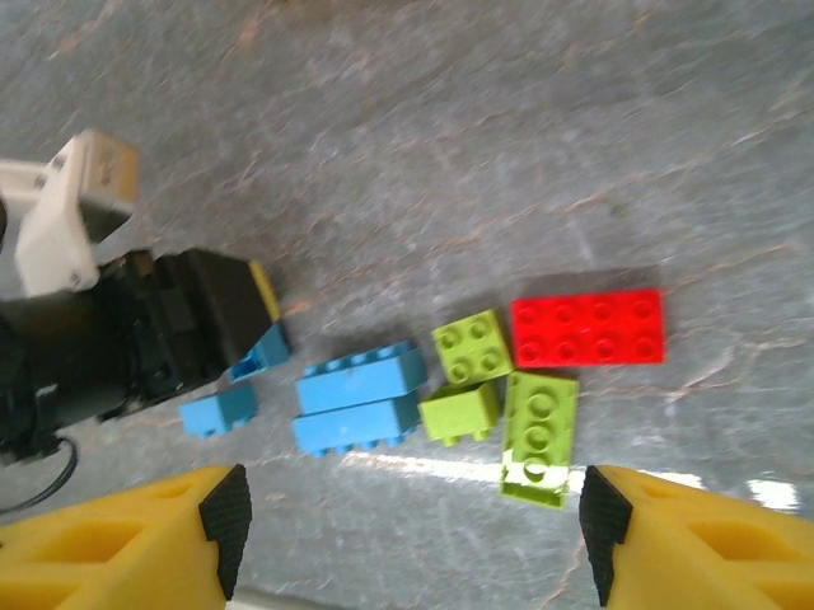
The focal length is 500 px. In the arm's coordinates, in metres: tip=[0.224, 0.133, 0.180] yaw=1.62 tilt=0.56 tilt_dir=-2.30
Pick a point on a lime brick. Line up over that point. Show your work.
Lime brick: pixel (541, 403)
Going straight down, the gripper lands at: (544, 357)
Offset right in the picture: about -0.003 m
Offset up in the picture: about -0.025 m
Picture right, in the arm's axes = (cos(yaw), sin(yaw)) = (cos(1.62), sin(1.62)) = (-0.049, 0.999)
Picture up, in the arm's axes = (-sin(yaw), cos(yaw)) = (-0.999, -0.049)
Move = offset right * picture right + offset up * picture up = -0.003 * (-0.049, 0.999) + (-0.025) * (-0.999, -0.049) = (0.025, -0.002) m
New position = tip + move = (0.224, 0.133) + (0.025, -0.002) = (0.249, 0.131) m
Distance to move = sqrt(0.025^2 + (-0.002)^2) = 0.025 m
Lined up before the move (within 0.02 m)? 0.025 >= 0.02, so no
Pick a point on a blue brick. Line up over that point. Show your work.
Blue brick: pixel (391, 371)
Going straight down, the gripper lands at: (544, 357)
Offset right in the picture: about -0.073 m
Offset up in the picture: about -0.009 m
Picture right, in the arm's axes = (cos(yaw), sin(yaw)) = (cos(1.62), sin(1.62)) = (-0.049, 0.999)
Picture up, in the arm's axes = (-sin(yaw), cos(yaw)) = (-0.999, -0.049)
Move = offset right * picture right + offset up * picture up = -0.073 * (-0.049, 0.999) + (-0.009) * (-0.999, -0.049) = (0.013, -0.072) m
New position = tip + move = (0.224, 0.133) + (0.013, -0.072) = (0.237, 0.061) m
Distance to move = sqrt(0.013^2 + (-0.072)^2) = 0.073 m
Lined up before the move (within 0.02 m)? 0.073 >= 0.02, so no
